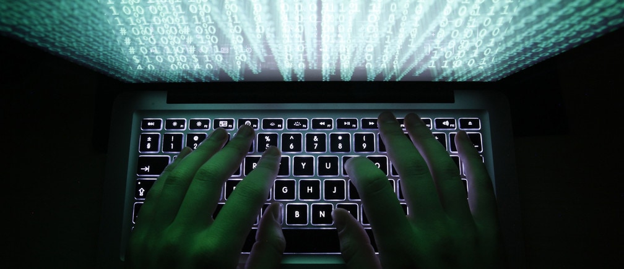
**Question:** Camera distance of the backlit laptop keyboard near x=298, y=166? Use a full sentence.
**Answer:** The backlit laptop keyboard near x=298, y=166 is at a depth of 0.248 metres.

**Question:** Let me check the distance from the spacebar near x=307, y=240 to the surface at x=369, y=100. Use a full sentence.
**Answer:** The distance separating the spacebar near x=307, y=240 and the surface at x=369, y=100 is roughly 0.118 metres.

**Question:** Guess how far the function key row near x=303, y=122 is from the lens. Use a full sentence.
**Answer:** The range from the camera to the function key row near x=303, y=122 is 0.254 metres.

**Question:** Tell me the distance between the camera and the surface at x=359, y=110. Use a full sentence.
**Answer:** The camera is separated from the surface at x=359, y=110 by 0.254 metres.

